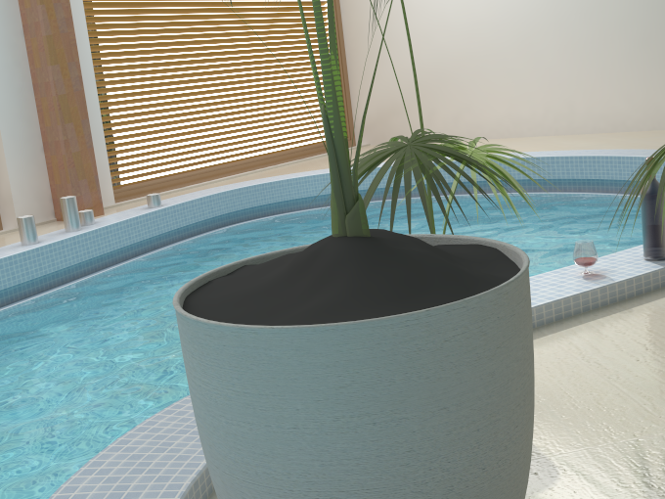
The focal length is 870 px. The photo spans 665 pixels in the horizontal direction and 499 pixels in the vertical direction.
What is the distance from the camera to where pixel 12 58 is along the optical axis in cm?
734

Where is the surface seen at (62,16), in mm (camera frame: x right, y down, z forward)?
(-2298, -1984, 7359)

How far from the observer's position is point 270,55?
419 inches

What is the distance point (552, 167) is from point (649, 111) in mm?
2415

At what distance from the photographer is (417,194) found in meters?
8.36

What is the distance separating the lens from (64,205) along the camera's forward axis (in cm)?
640

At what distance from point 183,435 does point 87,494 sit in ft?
1.13

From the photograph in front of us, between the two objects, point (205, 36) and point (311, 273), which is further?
point (205, 36)

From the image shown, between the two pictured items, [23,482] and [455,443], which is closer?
[455,443]

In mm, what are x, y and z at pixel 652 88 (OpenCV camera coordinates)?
(3459, -1736, 9212)

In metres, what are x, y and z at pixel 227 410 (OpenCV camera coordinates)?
(-0.17, 0.26, 1.44)

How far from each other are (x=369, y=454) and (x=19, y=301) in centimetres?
499

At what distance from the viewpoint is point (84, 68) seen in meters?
7.92

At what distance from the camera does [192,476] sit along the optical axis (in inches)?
85.5

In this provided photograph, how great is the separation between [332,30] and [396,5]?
31.5 ft

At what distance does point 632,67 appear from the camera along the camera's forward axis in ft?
30.5

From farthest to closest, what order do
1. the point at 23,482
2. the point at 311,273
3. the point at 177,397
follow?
the point at 177,397 → the point at 23,482 → the point at 311,273

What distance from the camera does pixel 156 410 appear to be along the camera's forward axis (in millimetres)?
3600

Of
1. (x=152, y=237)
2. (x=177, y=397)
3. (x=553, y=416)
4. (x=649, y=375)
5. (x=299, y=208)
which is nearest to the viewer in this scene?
(x=553, y=416)

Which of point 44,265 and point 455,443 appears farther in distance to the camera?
point 44,265

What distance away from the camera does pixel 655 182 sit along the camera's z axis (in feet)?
11.8

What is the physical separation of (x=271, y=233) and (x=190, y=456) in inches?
201

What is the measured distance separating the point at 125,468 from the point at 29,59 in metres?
5.98
